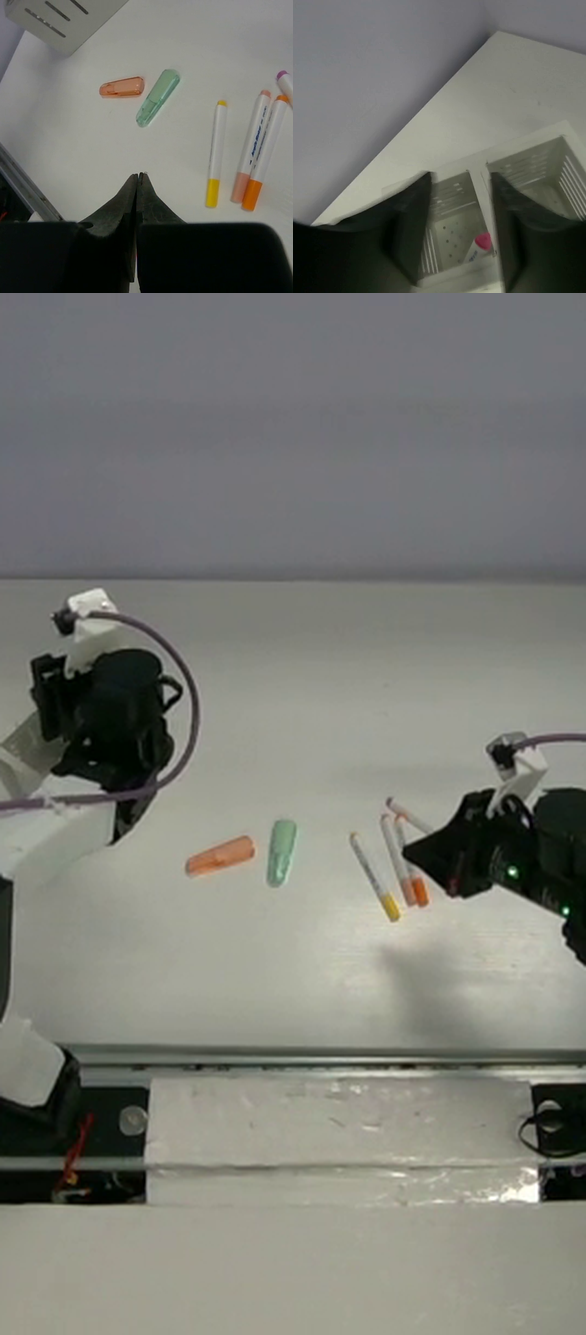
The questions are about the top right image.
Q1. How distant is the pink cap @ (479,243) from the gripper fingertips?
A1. 0.072 m

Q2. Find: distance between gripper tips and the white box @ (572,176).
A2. 0.125 m

